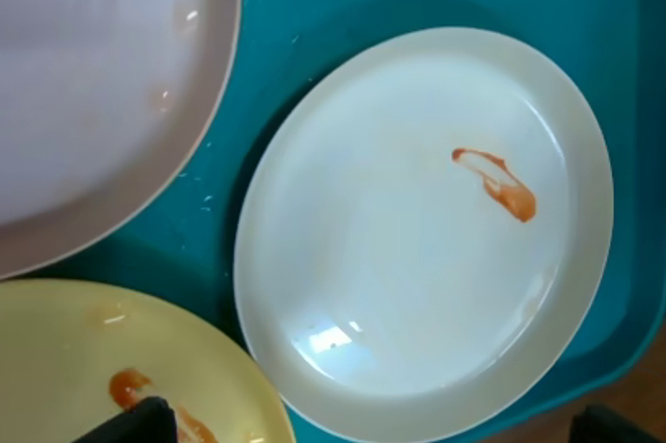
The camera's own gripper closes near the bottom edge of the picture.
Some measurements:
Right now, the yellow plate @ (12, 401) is 16.3 centimetres from the gripper tips.
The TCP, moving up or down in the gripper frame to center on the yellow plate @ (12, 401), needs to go 6.5 centimetres down.
